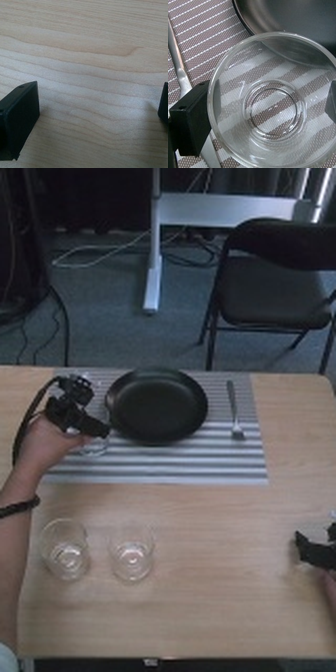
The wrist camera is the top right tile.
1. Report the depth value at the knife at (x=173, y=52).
About 0.179 m
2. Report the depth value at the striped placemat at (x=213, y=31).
About 0.184 m
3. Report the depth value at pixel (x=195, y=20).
About 0.191 m
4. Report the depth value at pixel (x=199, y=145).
About 0.073 m
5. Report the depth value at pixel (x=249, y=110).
About 0.145 m
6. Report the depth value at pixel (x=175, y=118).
About 0.067 m
